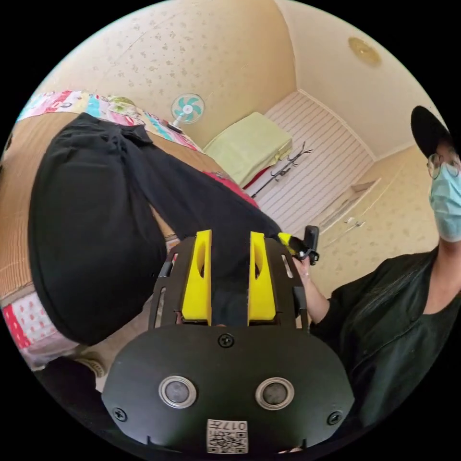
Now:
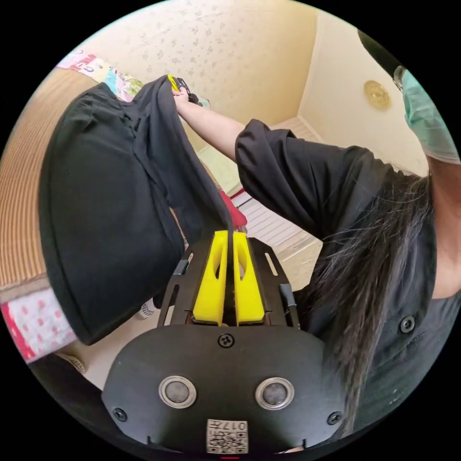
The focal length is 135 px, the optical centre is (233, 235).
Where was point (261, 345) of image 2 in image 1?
on the gripper
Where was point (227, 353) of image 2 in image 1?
on the gripper
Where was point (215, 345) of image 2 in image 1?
on the gripper
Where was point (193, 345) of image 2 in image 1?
on the gripper
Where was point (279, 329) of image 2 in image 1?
on the gripper
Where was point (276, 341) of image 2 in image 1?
on the gripper
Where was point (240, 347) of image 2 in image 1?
on the gripper
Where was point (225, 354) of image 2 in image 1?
on the gripper
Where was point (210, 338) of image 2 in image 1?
on the gripper
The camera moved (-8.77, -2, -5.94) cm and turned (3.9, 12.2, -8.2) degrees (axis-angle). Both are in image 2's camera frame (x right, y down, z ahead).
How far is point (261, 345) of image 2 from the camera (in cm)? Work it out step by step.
Same point in image 1: it moves with the camera, so can't triangulate
Depth ≈ 4.4 cm
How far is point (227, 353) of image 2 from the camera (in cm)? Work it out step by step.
Same point in image 1: it moves with the camera, so can't triangulate
Depth ≈ 4.1 cm
